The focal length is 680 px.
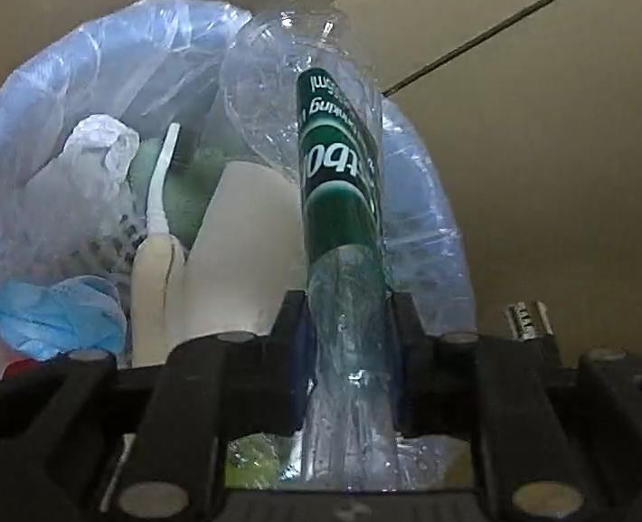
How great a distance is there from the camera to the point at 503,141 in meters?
0.36

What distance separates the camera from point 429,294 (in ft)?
1.12

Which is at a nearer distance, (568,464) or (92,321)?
(568,464)

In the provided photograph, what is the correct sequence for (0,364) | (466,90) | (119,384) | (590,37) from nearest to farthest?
(119,384) → (0,364) → (590,37) → (466,90)

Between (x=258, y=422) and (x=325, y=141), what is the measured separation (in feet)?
0.28

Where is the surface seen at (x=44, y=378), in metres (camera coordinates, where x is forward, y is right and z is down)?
(0.090, -0.039, 0.018)

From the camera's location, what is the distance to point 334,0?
16.26 inches

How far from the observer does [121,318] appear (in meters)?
0.25

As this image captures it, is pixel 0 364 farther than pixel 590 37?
No

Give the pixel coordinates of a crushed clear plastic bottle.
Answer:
(338, 159)

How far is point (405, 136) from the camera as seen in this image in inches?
13.09

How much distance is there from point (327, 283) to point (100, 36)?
165 mm

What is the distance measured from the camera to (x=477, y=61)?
1.171ft

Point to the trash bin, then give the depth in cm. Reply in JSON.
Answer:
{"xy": [8, 132], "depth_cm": 22.4}

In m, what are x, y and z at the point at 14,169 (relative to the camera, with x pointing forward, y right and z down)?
(0.235, -0.116, -0.031)

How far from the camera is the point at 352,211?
0.15 m

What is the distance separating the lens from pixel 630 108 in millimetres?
299

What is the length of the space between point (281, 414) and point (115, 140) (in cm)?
21.2

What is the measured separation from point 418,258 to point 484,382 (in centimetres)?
25.3
